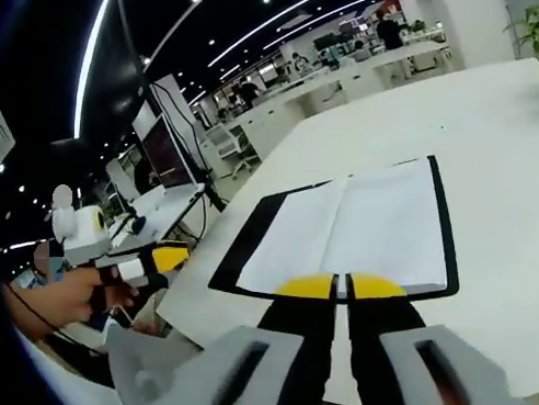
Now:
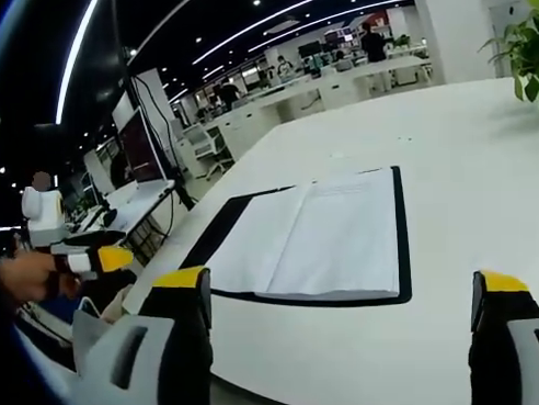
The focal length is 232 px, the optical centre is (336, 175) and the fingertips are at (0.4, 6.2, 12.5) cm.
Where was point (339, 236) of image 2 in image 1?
[383, 231]
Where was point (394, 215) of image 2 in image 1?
[436, 206]
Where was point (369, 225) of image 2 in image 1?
[413, 218]
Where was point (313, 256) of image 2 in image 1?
[359, 252]
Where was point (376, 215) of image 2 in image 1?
[418, 207]
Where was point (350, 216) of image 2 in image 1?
[392, 210]
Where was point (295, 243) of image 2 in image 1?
[338, 239]
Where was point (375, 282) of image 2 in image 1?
[423, 276]
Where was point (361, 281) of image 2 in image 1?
[410, 276]
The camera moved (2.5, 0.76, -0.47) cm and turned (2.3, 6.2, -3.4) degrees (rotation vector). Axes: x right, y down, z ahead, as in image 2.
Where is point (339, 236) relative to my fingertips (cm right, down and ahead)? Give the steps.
In image 1: (383, 231)
Lens distortion: too large to triangulate
Depth by eye ≈ 35.6 cm
Right of the camera ≈ 0.4 cm
Down from the camera ≈ 9.7 cm
Offset = (right, down, depth) - fingertips = (0.4, 9.7, 35.6) - (0.4, 6.2, 12.5) = (0.0, 3.5, 23.1) cm
Would the fingertips close on that exact spot? no
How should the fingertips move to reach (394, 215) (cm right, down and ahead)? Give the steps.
In image 1: (436, 206)
Lens distortion: too large to triangulate
Depth by eye ≈ 35.7 cm
Right of the camera ≈ 9.3 cm
Down from the camera ≈ 6.4 cm
Offset = (right, down, depth) - fingertips = (9.3, 6.4, 35.7) - (0.4, 6.2, 12.5) = (8.9, 0.2, 23.2) cm
Would the fingertips close on that exact spot? no
